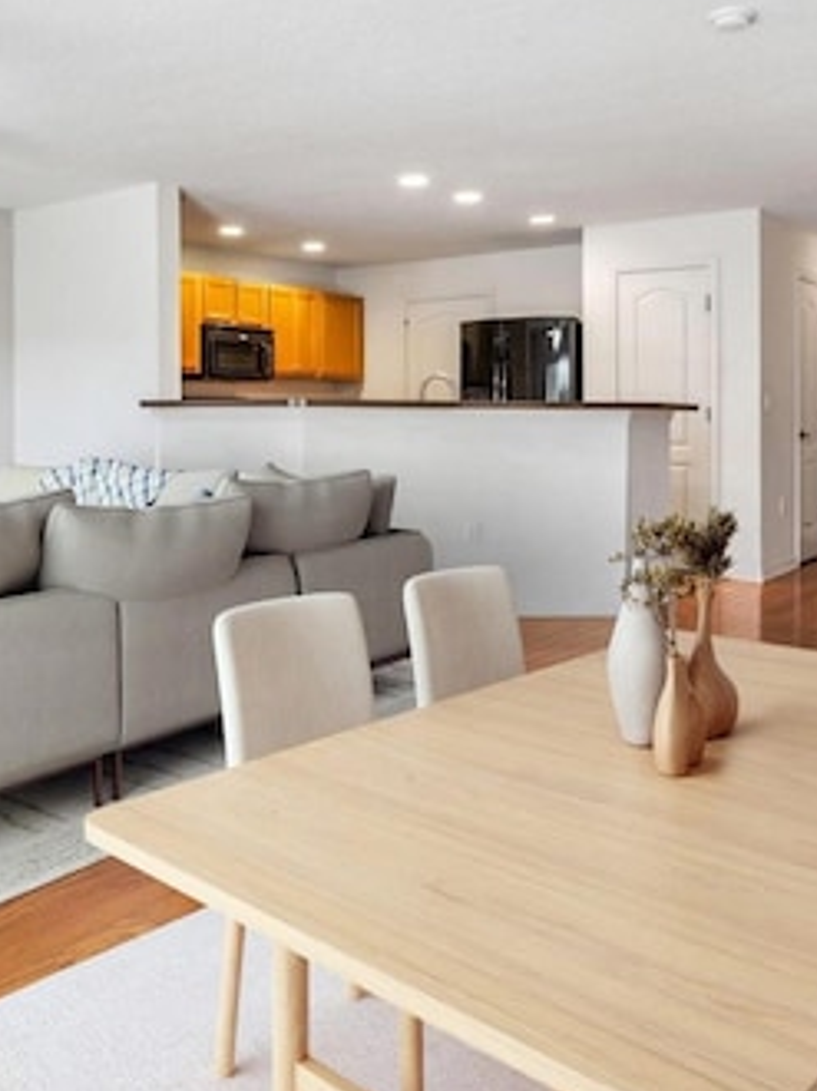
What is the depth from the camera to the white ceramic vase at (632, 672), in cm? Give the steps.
Edge pixels: (639, 599), (631, 746)
Physical size across the view ≈ 22.4 cm
Size in pixels = √((639 - 631)² + (746 - 599)²) = 147 px
Focal length ≈ 1040 px
Depth = focal length · physical size / size in pixels = 1040 · 22.4 / 147 = 158.5 cm
